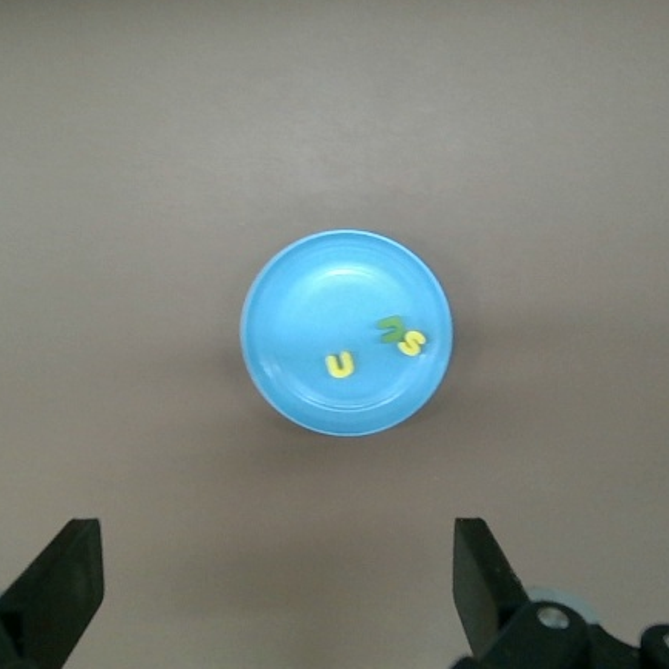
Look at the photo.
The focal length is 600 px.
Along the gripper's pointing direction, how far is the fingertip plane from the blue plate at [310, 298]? About 42.0 cm
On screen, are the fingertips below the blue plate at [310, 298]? Yes
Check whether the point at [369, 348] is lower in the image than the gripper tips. No
